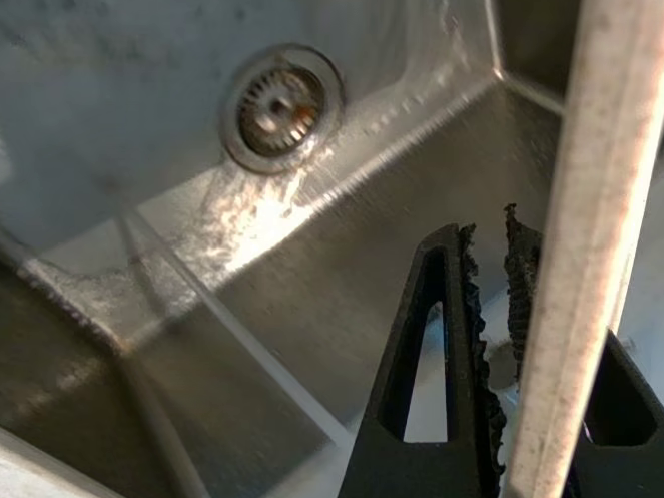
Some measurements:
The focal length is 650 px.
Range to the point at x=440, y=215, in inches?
The depth is 23.4 in.
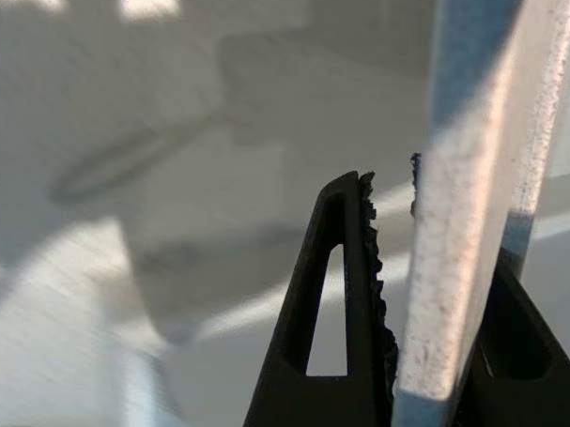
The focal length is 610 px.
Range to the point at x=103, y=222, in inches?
The depth is 12.1 in.
